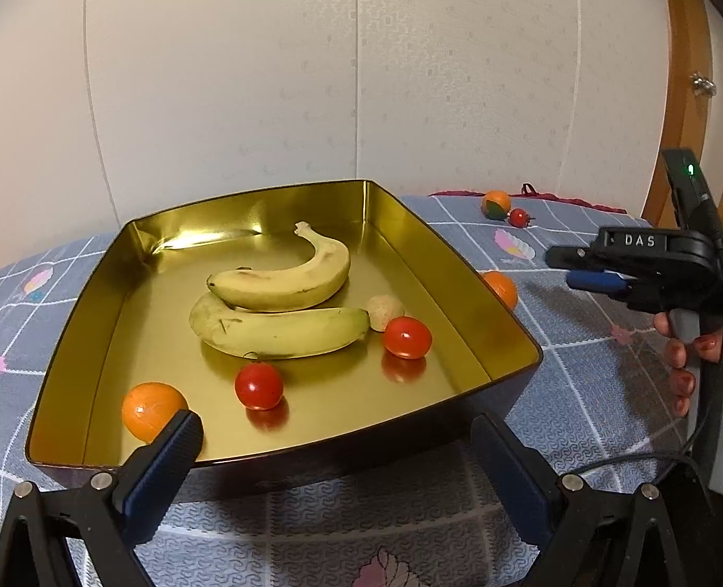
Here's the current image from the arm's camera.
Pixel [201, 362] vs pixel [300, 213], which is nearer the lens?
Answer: pixel [201, 362]
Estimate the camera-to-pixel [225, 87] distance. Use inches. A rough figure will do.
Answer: 14
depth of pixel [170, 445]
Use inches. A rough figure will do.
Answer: 3
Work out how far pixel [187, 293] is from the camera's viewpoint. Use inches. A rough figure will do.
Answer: 10
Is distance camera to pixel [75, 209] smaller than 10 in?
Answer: No
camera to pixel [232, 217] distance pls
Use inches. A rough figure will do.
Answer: 13
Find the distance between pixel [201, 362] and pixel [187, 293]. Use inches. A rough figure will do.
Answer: 3
